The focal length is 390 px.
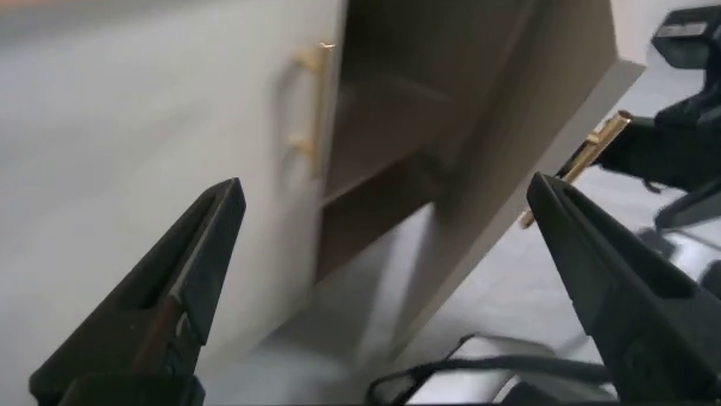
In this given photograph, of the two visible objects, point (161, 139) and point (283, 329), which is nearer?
point (161, 139)

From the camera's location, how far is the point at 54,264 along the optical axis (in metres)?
0.259

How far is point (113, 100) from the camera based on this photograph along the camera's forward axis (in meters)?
0.206

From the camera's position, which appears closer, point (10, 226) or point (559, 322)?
point (10, 226)

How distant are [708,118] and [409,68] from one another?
0.538 metres

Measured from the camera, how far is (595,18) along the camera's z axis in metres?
0.285

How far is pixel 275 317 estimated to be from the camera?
656mm

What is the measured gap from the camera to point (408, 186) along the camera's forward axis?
918 mm

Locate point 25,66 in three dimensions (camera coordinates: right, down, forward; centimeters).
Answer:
(-14.5, -5.9, 16.5)

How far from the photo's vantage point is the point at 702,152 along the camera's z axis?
11.19 inches

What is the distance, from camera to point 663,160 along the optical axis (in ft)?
1.020

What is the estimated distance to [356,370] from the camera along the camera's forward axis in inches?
31.46

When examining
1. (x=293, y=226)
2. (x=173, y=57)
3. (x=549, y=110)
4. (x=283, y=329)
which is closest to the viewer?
(x=173, y=57)

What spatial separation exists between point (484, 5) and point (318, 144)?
0.411 m

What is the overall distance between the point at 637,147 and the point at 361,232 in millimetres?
564

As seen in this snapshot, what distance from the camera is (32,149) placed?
0.635 ft

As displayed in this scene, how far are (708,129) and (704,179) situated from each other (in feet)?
0.122

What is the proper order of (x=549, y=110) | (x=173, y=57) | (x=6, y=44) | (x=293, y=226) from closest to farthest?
1. (x=6, y=44)
2. (x=173, y=57)
3. (x=549, y=110)
4. (x=293, y=226)

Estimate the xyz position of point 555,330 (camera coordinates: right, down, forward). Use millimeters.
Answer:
(466, 305, 922)

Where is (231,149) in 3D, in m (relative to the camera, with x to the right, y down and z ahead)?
(-0.101, -0.042, 0.303)

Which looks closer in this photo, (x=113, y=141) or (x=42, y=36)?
(x=42, y=36)

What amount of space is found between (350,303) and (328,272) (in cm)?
14.7

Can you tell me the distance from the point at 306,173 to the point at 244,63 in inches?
6.70
